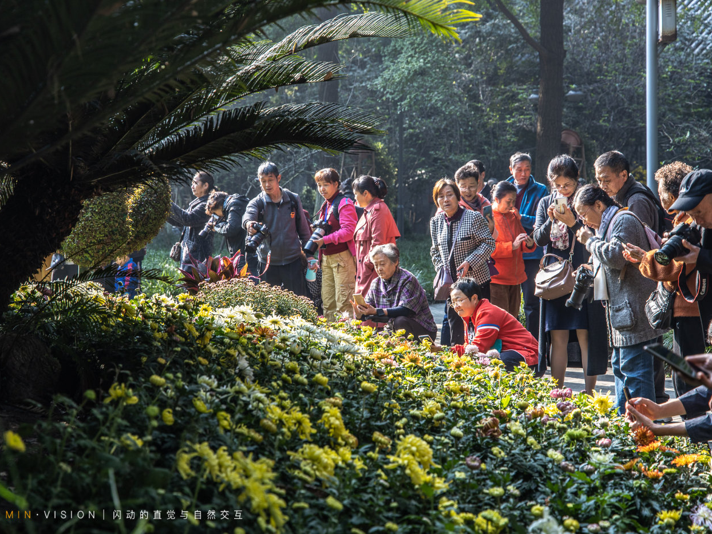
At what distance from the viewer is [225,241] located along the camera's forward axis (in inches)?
339

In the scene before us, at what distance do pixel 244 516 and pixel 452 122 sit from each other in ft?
70.9

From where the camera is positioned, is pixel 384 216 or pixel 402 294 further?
pixel 384 216

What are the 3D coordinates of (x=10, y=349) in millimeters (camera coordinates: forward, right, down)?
(3251, -1611, 385)

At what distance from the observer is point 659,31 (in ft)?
22.6

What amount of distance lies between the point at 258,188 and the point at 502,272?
18599mm

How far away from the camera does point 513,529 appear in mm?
2289

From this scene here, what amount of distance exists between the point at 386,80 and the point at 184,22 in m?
20.6

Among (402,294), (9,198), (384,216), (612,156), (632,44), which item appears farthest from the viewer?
(632,44)

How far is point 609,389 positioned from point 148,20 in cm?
546

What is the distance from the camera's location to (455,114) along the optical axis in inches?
857

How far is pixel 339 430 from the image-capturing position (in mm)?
2452

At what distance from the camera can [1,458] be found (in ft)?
7.08

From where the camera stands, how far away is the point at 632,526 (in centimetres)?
250

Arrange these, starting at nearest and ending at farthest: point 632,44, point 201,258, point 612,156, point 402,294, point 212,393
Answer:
point 212,393, point 612,156, point 402,294, point 201,258, point 632,44

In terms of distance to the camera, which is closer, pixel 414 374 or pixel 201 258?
pixel 414 374

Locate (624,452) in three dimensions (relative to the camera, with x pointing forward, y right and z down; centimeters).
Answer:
(305, 119, 82)

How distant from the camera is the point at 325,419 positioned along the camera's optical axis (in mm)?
2439

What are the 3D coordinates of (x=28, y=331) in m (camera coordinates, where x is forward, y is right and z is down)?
(3.46, -1.63, 0.32)

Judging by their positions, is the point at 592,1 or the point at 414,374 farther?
the point at 592,1

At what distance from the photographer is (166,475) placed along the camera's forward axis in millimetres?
1839

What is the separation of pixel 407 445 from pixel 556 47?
12.2 metres

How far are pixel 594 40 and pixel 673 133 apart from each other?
12.9ft
